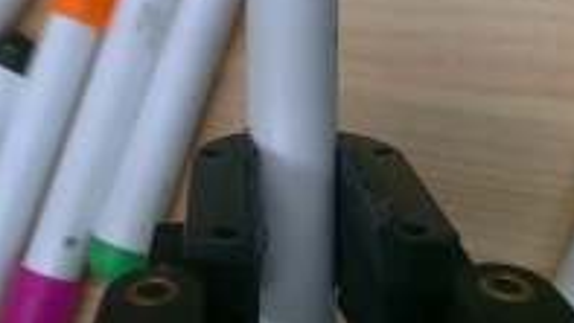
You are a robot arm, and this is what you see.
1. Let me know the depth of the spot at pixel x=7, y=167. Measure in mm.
155 millimeters from the camera.
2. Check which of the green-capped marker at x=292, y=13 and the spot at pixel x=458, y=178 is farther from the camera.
The spot at pixel x=458, y=178 sits farther back.
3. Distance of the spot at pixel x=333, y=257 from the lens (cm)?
That's 10.3 centimeters.
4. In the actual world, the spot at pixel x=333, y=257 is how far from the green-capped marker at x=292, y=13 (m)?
I'd say 0.039 meters.
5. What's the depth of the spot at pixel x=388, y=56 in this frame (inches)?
It's roughly 6.3 inches from the lens.
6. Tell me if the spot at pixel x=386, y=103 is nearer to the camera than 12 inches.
yes
